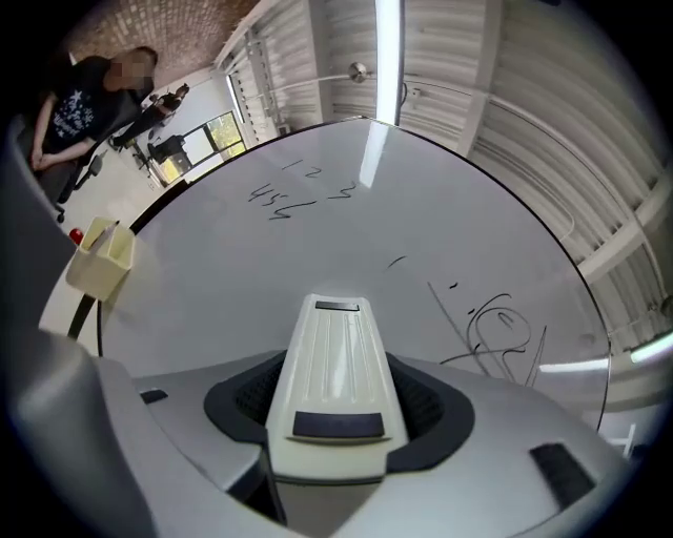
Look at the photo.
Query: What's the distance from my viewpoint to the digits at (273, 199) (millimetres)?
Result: 201 mm
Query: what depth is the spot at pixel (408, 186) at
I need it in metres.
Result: 0.215 m
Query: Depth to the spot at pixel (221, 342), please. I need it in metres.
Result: 0.115 m
